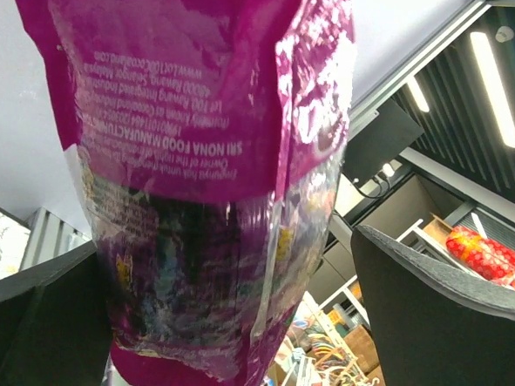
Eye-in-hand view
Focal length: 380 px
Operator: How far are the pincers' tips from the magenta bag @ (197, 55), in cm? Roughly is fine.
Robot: 9 centimetres
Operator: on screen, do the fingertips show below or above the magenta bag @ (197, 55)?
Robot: below
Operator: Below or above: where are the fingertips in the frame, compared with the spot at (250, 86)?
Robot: below
